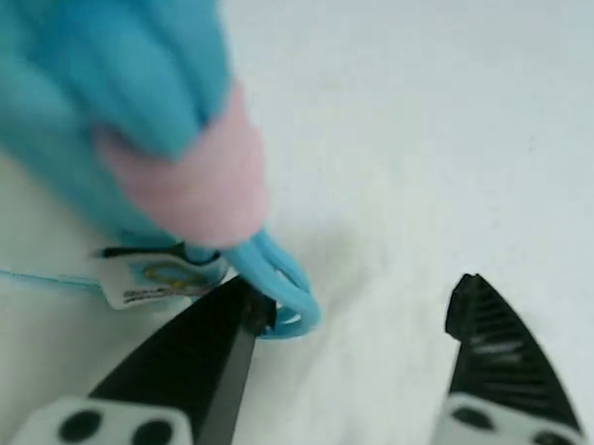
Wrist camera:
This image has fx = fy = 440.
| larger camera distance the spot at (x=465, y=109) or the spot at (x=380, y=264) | The spot at (x=465, y=109). |
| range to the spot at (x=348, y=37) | 0.24 m. |
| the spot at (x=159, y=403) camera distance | 0.08 m. |
